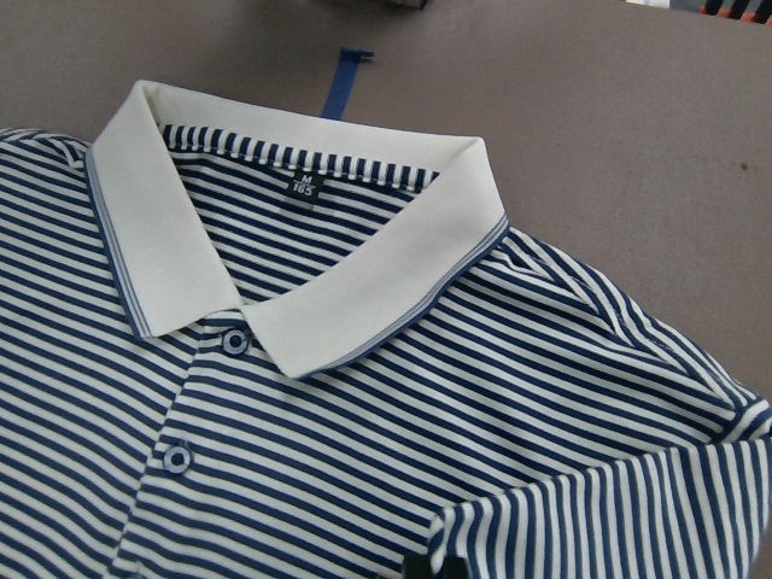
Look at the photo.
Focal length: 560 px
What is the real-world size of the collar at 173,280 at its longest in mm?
164 mm
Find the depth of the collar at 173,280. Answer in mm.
239 mm
